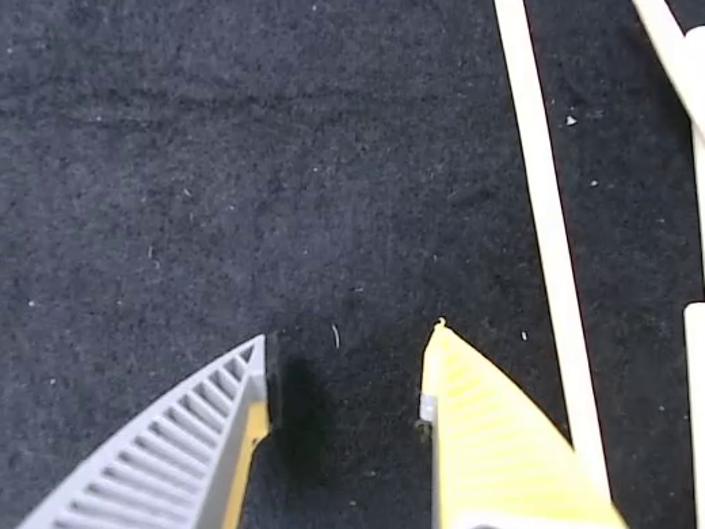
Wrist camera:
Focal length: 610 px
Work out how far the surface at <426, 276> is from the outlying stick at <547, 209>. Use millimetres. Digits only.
32
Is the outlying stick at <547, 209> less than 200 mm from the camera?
Yes
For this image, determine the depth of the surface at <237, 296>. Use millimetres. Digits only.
137
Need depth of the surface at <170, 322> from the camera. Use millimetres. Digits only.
135
